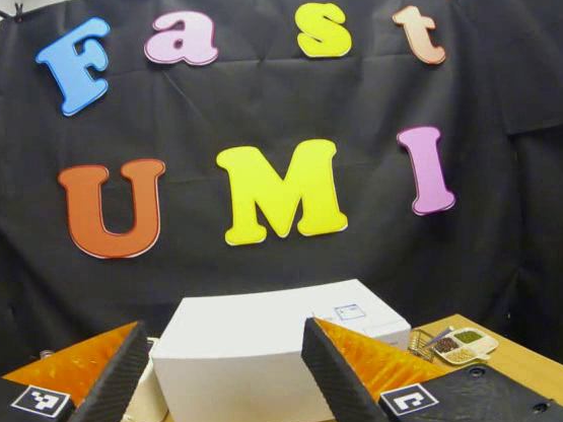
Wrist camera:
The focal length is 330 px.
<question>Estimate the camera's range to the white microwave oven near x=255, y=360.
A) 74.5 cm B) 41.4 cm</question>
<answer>B) 41.4 cm</answer>
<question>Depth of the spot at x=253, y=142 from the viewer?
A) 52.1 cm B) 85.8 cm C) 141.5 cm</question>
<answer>B) 85.8 cm</answer>
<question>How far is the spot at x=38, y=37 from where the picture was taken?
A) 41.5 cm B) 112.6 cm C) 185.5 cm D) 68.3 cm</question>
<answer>D) 68.3 cm</answer>
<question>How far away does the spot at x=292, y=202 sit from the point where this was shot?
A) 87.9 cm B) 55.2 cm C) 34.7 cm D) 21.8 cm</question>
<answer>A) 87.9 cm</answer>
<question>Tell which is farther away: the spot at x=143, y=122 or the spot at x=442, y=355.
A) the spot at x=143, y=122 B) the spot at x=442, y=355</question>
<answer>A) the spot at x=143, y=122</answer>
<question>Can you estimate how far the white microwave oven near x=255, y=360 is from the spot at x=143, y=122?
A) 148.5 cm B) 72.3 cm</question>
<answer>B) 72.3 cm</answer>
